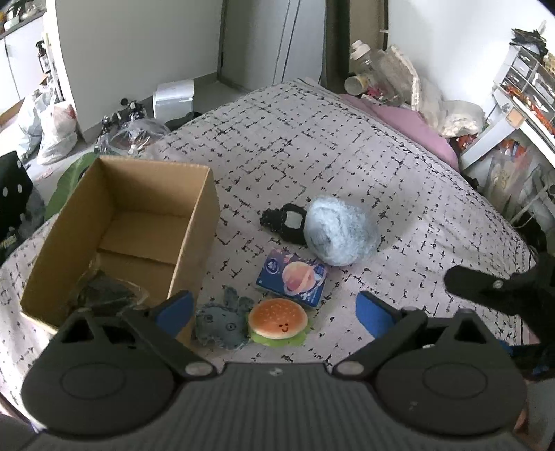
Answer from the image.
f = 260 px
point 91,242 distance from viewpoint: 24.3 cm
point 254,20 depth from viewpoint: 95.8 cm
point 292,23 distance from lens: 86.9 cm
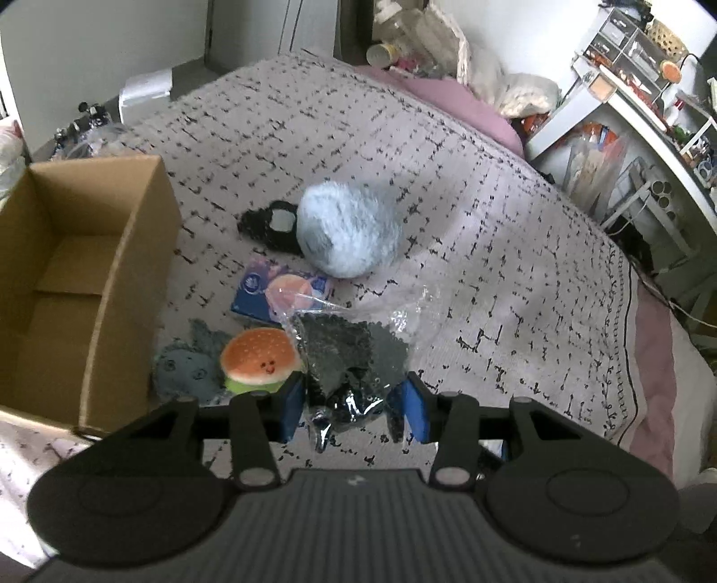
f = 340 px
point 630,208 distance from viewpoint: 75.1 cm
point 586,354 depth from viewpoint: 30.6 cm
point 220,452 distance from lens: 19.2 cm
